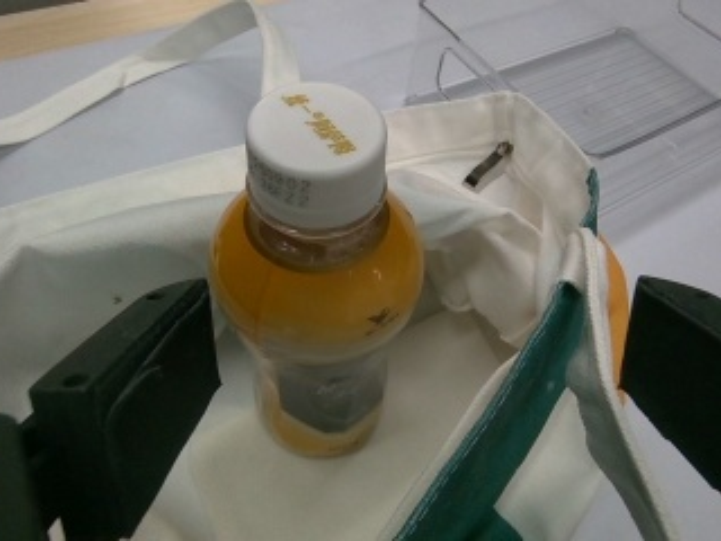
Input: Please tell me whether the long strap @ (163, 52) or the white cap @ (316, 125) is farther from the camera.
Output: The long strap, by depth.
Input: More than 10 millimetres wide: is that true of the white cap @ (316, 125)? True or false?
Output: True
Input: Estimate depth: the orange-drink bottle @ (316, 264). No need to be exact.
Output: Its depth is about 0.11 metres.
